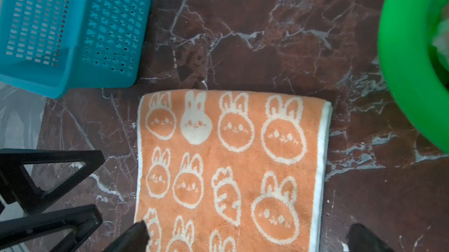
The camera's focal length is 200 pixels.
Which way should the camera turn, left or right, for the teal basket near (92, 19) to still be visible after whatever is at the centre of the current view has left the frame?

left

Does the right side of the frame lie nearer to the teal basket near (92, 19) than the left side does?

no

